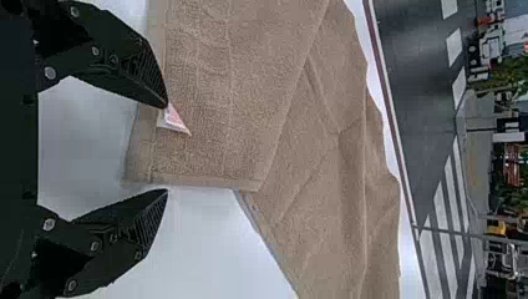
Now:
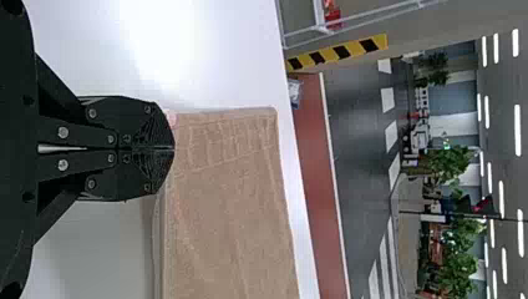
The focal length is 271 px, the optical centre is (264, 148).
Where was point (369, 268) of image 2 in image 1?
[433, 189]
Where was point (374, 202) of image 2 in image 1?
[436, 121]
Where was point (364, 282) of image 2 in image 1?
[428, 203]
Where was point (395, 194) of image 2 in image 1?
[461, 113]
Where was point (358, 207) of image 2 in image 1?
[418, 126]
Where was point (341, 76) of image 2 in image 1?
out of view
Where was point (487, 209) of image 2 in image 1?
out of view
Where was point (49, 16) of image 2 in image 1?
out of view
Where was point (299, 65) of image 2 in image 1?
out of view
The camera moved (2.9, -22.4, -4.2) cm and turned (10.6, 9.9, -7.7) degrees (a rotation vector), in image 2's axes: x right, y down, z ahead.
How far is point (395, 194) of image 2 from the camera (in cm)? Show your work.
Same point in image 1: (461, 113)
Lens distortion: small
Without the rotation = (461, 113) rotated by (-10.6, -9.9, 7.7) degrees = (397, 185)
Disparity in y = 185 - 194 = -9 px, too small to triangulate
Estimated depth: about 641.2 cm
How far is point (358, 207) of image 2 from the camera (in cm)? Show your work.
Same point in image 1: (418, 126)
Lens distortion: small
Without the rotation = (418, 126) rotated by (-10.6, -9.9, 7.7) degrees = (360, 192)
Disparity in y = 192 - 207 = -15 px
Pixels from centre = 192 - 148 = 44 px
Depth = (focal length * move down - pixels from centre * move ahead) / disparity = (271 * (-22.4) - 44 * (-4.2)) / (-15) = (-6070.4 - (-184.8)) / (-15) = -5885.6 / (-15) = 392.4 cm
